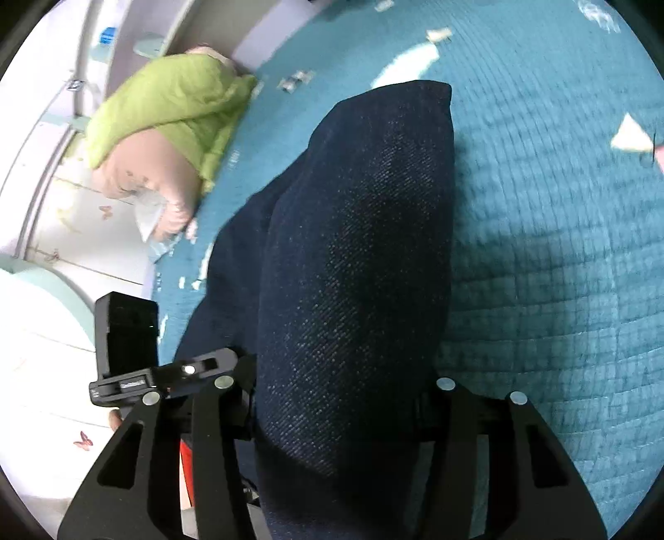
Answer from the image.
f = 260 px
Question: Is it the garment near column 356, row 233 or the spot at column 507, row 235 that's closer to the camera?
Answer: the garment near column 356, row 233

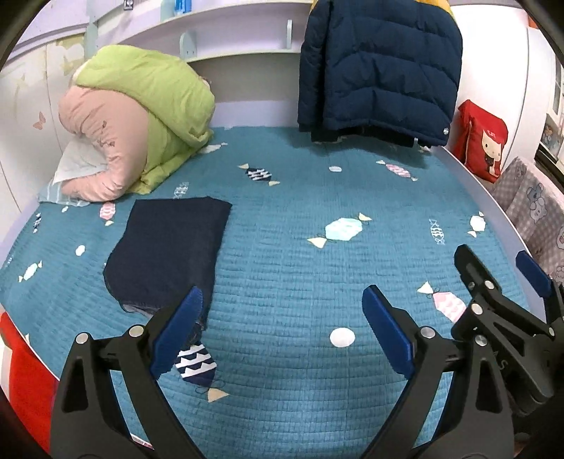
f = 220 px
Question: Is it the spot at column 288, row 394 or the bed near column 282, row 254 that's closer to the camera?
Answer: the spot at column 288, row 394

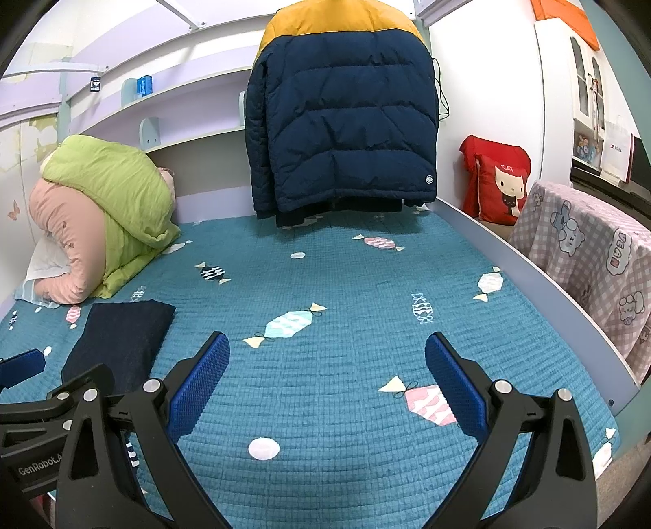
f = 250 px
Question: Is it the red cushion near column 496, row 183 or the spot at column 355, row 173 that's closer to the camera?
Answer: the spot at column 355, row 173

